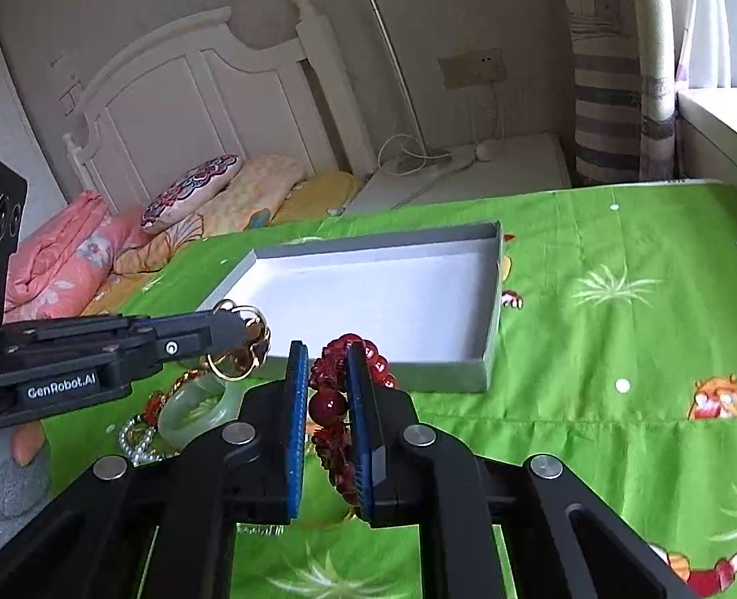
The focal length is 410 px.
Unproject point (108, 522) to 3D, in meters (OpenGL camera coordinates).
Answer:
(-0.039, -0.037, -0.048)

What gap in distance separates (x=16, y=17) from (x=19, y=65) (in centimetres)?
29.6

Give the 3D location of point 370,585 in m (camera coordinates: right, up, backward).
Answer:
(0.005, -0.149, -0.176)

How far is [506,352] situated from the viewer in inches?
10.88

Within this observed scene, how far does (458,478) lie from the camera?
0.065m

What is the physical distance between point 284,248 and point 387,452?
408 mm

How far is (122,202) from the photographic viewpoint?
1.680 metres

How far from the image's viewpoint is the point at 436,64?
0.951 meters

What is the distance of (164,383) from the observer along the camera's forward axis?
0.362 metres

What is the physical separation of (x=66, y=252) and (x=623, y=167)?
1482 mm

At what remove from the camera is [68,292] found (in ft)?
3.240

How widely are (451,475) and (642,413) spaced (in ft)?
0.661

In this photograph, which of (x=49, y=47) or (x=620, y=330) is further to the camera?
(x=49, y=47)

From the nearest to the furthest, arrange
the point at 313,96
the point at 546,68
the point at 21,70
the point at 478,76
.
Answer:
1. the point at 546,68
2. the point at 478,76
3. the point at 313,96
4. the point at 21,70

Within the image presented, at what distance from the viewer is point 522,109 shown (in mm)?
952

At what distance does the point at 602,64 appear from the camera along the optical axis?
0.563m

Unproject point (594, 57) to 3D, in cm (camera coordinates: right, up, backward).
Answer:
(42.8, 41.8, -56.9)

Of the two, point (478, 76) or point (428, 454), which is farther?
point (478, 76)

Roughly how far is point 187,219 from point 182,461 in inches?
43.56

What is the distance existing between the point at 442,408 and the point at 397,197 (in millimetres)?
722

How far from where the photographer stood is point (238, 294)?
44.7 cm

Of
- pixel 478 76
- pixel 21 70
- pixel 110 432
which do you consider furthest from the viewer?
pixel 21 70

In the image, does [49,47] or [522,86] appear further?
[49,47]
